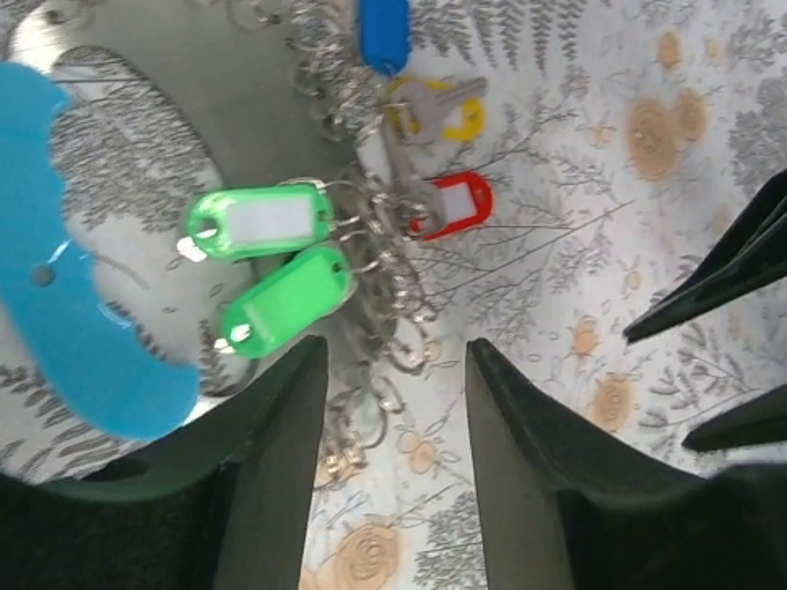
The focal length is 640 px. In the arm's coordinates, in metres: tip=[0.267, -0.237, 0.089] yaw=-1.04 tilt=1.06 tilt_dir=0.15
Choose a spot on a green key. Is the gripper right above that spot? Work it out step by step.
Green key: at (298, 295)
Spot straight below the gripper: (262, 337)
Error right in the picture ≈ 0.008 m
Error up in the picture ≈ 0.014 m
Picture right, in the arm's axes = (cos(yaw), sin(yaw)) = (cos(-1.04), sin(-1.04)) = (0.506, -0.862)
Picture up, in the arm's axes = (-sin(yaw), cos(yaw)) = (0.862, 0.506)
Move = error right × picture right + error up × picture up = 0.008 × (0.506, -0.862) + 0.014 × (0.862, 0.506) = (0.016, 0.000) m
New position = tip + move = (0.267, -0.237) + (0.016, 0.000) = (0.283, -0.237) m
Distance to move = √(0.016² + 0.000²) = 0.016 m
Lined up (within 0.02 m)? 0.016 < 0.02, so yes
